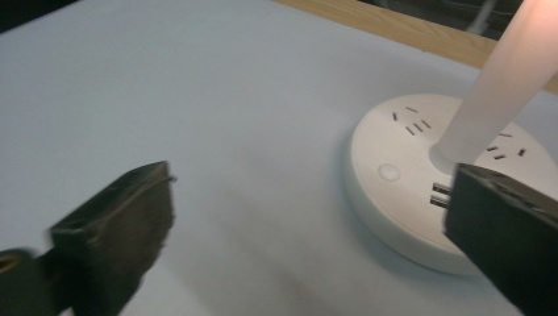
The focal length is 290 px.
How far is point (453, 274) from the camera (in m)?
0.155
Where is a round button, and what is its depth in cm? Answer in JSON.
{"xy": [387, 173], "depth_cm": 16.0}
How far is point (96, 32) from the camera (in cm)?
31.4
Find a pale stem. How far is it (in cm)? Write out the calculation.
Location: (500, 84)
Opposite edges: (481, 74), (526, 102)
Size in pixels = √((526 - 481)² + (102 - 74)²) = 53 px
True size ≈ 2.0 cm
Depth = focal length × true size / size in pixels = 290 × 2.0 / 53 = 10.9 cm
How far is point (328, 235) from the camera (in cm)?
17.1
